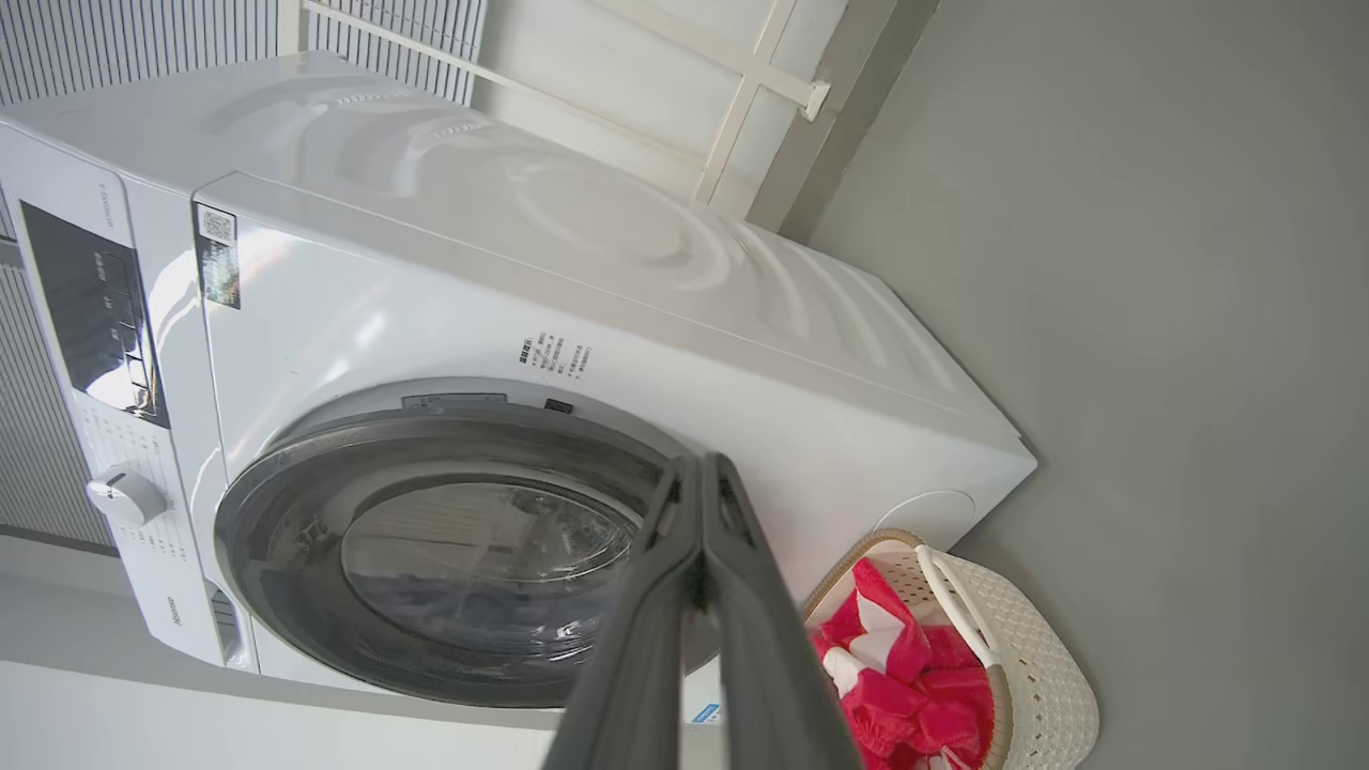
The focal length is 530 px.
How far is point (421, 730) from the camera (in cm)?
169.3
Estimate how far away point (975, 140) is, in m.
0.718
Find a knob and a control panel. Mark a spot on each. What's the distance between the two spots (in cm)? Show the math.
Knob: pixel (127, 496), depth ~ 40.8 cm
Control panel: pixel (91, 309), depth ~ 33.8 cm
Difference across the image ~ 14.3 cm
Depth difference = 40.8 - 33.8 = 7.0 cm
Total distance = sqrt(difference across the image**2 + depth difference**2) = sqrt(14.3**2 + 7.0**2) = 15.9 cm
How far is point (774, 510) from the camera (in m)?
0.496
